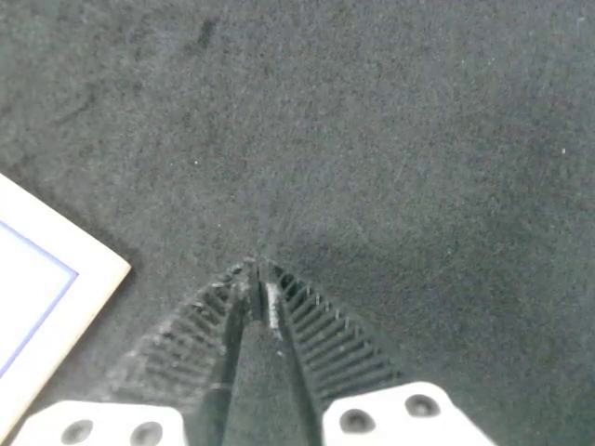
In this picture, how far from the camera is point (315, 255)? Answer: Point (315, 255) lies at roughly 14.6 centimeters from the camera.
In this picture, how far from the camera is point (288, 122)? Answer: Point (288, 122) lies at roughly 14.6 centimeters from the camera.
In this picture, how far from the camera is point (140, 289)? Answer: Point (140, 289) lies at roughly 14.0 centimeters from the camera.
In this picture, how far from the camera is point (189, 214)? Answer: Point (189, 214) lies at roughly 14.2 centimeters from the camera.
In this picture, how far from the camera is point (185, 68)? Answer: Point (185, 68) lies at roughly 14.3 centimeters from the camera.
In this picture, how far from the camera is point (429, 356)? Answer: Point (429, 356) lies at roughly 15.0 centimeters from the camera.
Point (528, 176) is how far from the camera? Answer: Point (528, 176) is at a depth of 15.5 centimeters.
